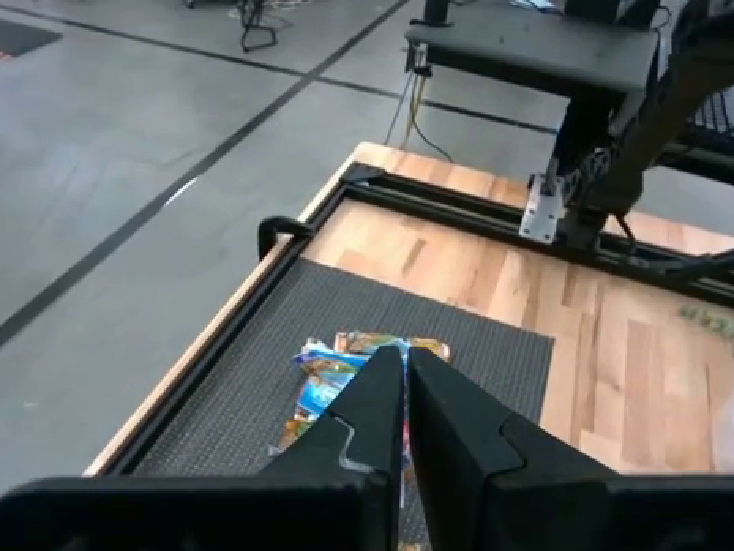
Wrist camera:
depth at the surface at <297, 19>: 3.786 m
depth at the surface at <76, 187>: 2.190 m
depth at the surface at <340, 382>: 0.530 m
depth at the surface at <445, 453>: 0.075 m
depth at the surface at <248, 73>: 3.076 m
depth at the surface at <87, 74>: 2.957 m
